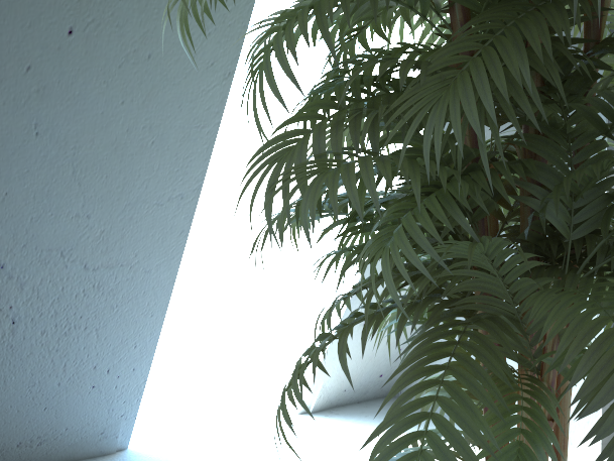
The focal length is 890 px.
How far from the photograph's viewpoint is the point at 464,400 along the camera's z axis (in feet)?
3.46

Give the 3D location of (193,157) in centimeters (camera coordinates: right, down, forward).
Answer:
(-28, -18, 222)

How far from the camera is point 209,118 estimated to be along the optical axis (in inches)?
85.3

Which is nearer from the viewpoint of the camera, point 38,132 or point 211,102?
point 38,132

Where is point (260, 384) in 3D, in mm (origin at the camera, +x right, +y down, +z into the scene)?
(-184, 613, 3524)

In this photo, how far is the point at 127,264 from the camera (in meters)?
2.37

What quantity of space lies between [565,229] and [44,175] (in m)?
1.31

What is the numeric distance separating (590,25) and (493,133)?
297 mm

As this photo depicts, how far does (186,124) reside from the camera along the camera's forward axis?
2146 mm

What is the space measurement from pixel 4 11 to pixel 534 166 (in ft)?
3.71

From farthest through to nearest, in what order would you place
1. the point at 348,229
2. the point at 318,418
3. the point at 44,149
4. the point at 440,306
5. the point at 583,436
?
the point at 318,418
the point at 583,436
the point at 44,149
the point at 348,229
the point at 440,306

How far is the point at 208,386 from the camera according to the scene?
3.48 metres

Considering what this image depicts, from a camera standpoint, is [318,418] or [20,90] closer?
[20,90]

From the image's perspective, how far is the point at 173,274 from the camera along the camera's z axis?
8.13 ft

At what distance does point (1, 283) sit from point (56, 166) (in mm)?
371

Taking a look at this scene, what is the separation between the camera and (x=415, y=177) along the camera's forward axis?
102 centimetres

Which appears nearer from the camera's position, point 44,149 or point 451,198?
point 451,198

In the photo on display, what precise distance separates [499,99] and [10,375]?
1.85 meters

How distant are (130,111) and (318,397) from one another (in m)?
1.58

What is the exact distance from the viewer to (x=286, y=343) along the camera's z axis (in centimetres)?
332

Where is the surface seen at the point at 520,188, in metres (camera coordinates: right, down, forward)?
(0.29, -0.06, 1.23)

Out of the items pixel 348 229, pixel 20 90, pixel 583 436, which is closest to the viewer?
pixel 348 229

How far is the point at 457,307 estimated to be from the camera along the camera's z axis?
1166 millimetres
